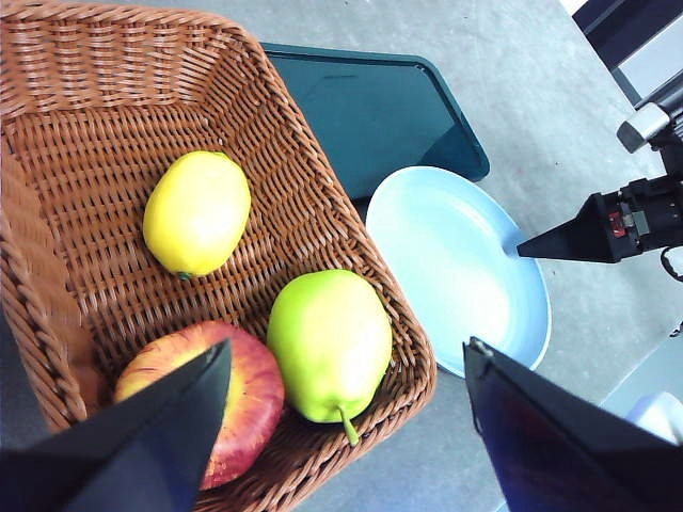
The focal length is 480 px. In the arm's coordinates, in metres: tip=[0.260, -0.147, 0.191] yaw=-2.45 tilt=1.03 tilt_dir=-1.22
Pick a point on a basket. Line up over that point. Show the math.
Basket: pixel (64, 128)
Where the gripper would land: (189, 479)
Gap right in the picture ≈ -0.113 m
Gap up in the picture ≈ 0.190 m
Picture right, in the arm's axes = (cos(yaw), sin(yaw)) = (cos(-2.45), sin(-2.45)) = (-0.770, -0.638)
Picture up, in the arm's axes = (-sin(yaw), cos(yaw)) = (0.638, -0.770)
Move = gap right · picture right + gap up · picture up = -0.113 · (-0.770, -0.638) + 0.190 · (0.638, -0.770) = (0.208, -0.074) m
Goal = tip + move = (0.260, -0.147) + (0.208, -0.074) = (0.468, -0.221) m
Distance to move = √(0.208² + (-0.074)²) = 0.221 m
Lined up already (within 0.02 m)? 0.221 ≥ 0.02, so no
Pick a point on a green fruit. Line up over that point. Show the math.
Green fruit: pixel (330, 342)
Where the gripper would land: (189, 479)
Gap right in the picture ≈ 0.042 m
Gap up in the picture ≈ 0.055 m
Picture right, in the arm's axes = (cos(yaw), sin(yaw)) = (cos(-2.45), sin(-2.45)) = (-0.770, -0.638)
Picture up, in the arm's axes = (-sin(yaw), cos(yaw)) = (0.638, -0.770)
Move = gap right · picture right + gap up · picture up = 0.042 · (-0.770, -0.638) + 0.055 · (0.638, -0.770) = (0.003, -0.069) m
Goal = tip + move = (0.260, -0.147) + (0.003, -0.069) = (0.263, -0.216) m
Distance to move = √(0.003² + (-0.069)²) = 0.069 m
Lined up already (within 0.02 m)? 0.069 ≥ 0.02, so no
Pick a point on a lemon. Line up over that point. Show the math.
Lemon: pixel (195, 211)
Where the gripper would land: (189, 479)
Gap right in the picture ≈ -0.033 m
Gap up in the picture ≈ 0.121 m
Picture right, in the arm's axes = (cos(yaw), sin(yaw)) = (cos(-2.45), sin(-2.45)) = (-0.770, -0.638)
Picture up, in the arm's axes = (-sin(yaw), cos(yaw)) = (0.638, -0.770)
Move = gap right · picture right + gap up · picture up = -0.033 · (-0.770, -0.638) + 0.121 · (0.638, -0.770) = (0.103, -0.072) m
Goal = tip + move = (0.260, -0.147) + (0.103, -0.072) = (0.363, -0.219) m
Distance to move = √(0.103² + (-0.072)²) = 0.126 m
Lined up already (within 0.02 m)? 0.126 ≥ 0.02, so no
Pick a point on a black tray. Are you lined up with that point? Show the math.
Black tray: pixel (364, 107)
Where the gripper would land: (189, 479)
Gap right in the picture ≈ 0.105 m
Gap up in the picture ≈ 0.337 m
Picture right, in the arm's axes = (cos(yaw), sin(yaw)) = (cos(-2.45), sin(-2.45)) = (-0.770, -0.638)
Picture up, in the arm's axes = (-sin(yaw), cos(yaw)) = (0.638, -0.770)
Move = gap right · picture right + gap up · picture up = 0.105 · (-0.770, -0.638) + 0.337 · (0.638, -0.770) = (0.134, -0.326) m
Goal = tip + move = (0.260, -0.147) + (0.134, -0.326) = (0.394, -0.473) m
Distance to move = √(0.134² + (-0.326)²) = 0.352 m
Lined up (within 0.02 m)? 0.352 ≥ 0.02, so no
